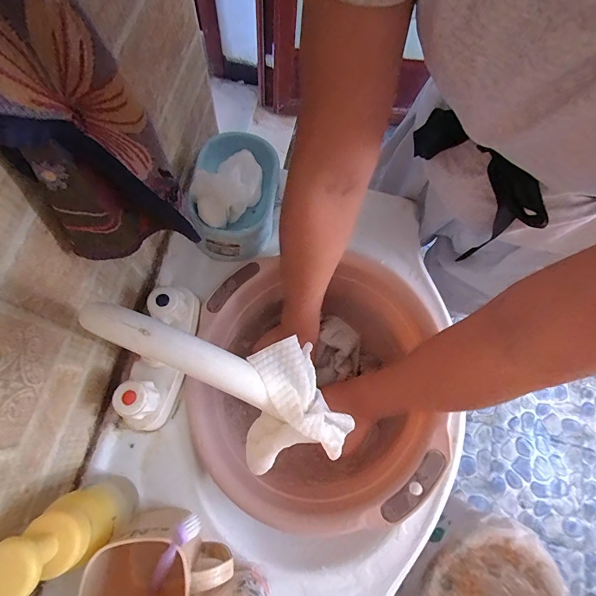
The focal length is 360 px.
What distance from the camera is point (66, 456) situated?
0.36 metres

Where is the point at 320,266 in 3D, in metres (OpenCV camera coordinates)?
(0.024, -0.034, 0.385)

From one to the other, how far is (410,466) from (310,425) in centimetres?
22.8

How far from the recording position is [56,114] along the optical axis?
0.586 ft

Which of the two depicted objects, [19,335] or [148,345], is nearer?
[148,345]

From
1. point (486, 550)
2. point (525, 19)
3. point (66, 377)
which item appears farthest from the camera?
point (486, 550)

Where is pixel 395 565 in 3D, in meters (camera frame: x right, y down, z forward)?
(0.105, 0.290, 0.395)

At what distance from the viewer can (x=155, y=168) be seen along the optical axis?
261 mm

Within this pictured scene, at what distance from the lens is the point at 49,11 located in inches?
5.99

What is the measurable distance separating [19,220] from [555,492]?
151.2cm

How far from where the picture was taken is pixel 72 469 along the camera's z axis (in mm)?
376

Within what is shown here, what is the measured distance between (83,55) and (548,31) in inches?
9.02

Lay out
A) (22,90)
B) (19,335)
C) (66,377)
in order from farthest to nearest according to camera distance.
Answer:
(66,377)
(19,335)
(22,90)

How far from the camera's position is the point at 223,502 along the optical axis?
41.9 cm

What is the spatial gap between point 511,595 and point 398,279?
0.67 meters

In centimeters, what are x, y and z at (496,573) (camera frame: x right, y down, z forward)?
(38.0, 52.7, 70.3)

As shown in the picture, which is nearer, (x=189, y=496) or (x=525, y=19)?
(x=525, y=19)

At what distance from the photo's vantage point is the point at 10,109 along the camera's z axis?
158 mm

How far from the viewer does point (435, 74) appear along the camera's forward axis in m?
0.25

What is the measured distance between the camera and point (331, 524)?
1.196ft

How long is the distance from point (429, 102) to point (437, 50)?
237mm

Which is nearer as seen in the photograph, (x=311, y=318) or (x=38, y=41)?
(x=38, y=41)

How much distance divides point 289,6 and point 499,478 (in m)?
1.59
